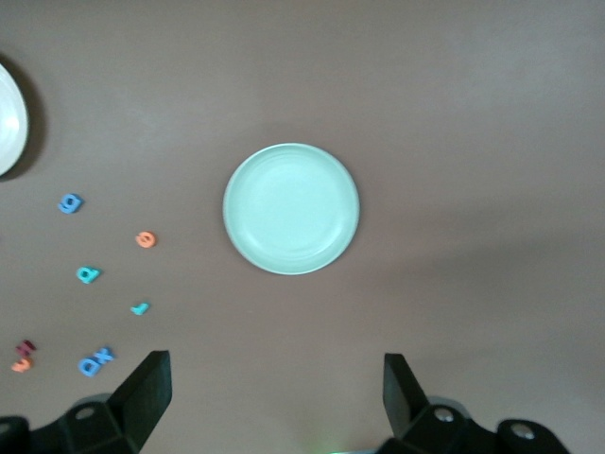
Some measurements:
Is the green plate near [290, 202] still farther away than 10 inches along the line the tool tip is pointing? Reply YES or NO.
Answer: YES
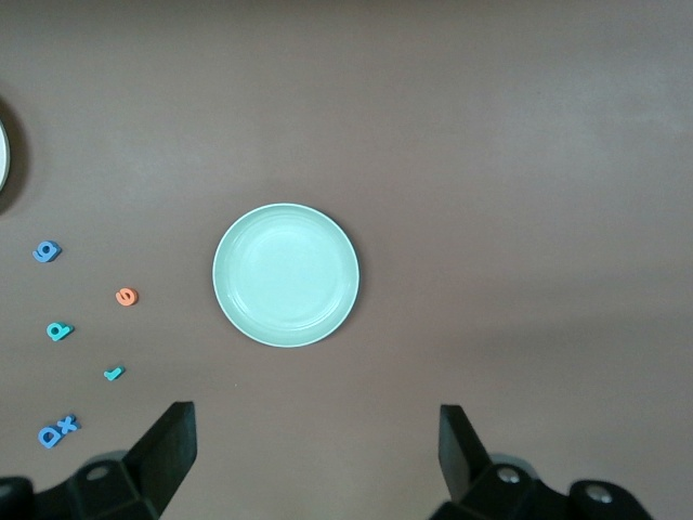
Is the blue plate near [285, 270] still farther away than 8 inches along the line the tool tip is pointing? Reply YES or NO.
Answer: YES
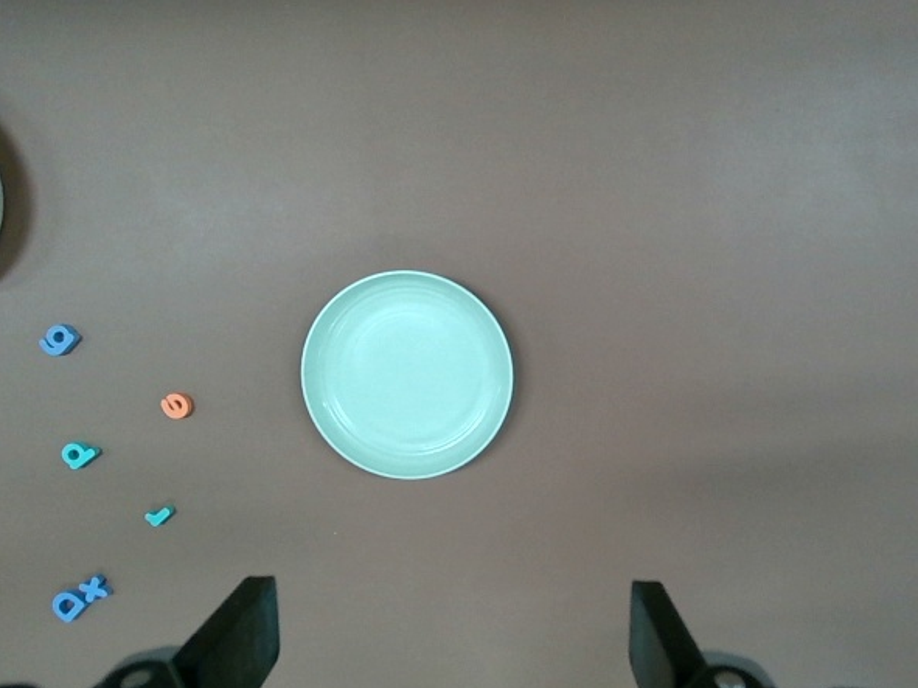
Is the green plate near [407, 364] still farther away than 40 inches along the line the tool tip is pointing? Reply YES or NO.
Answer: NO
